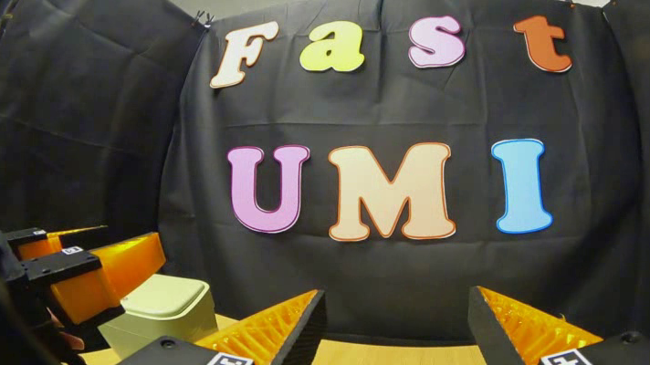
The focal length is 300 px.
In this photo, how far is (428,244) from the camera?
714 mm

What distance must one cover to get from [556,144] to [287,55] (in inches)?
38.09

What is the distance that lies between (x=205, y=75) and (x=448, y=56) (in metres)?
0.99

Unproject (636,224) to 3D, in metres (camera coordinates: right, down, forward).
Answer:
(0.879, 0.143, 0.503)

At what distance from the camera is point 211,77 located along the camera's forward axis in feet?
3.82

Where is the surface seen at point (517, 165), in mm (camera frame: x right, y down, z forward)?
(489, -52, 658)

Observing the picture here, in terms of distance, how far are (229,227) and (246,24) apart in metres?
1.01

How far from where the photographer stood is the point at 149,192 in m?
1.08

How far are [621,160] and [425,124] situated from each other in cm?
61.4

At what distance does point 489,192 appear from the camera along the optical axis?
2.218 ft

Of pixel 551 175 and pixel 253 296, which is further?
pixel 253 296

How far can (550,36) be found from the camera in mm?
713

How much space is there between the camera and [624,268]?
1.634ft

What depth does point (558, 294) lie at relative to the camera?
57.2cm

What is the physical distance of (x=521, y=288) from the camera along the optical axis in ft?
1.98

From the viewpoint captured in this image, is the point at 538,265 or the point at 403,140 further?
the point at 403,140
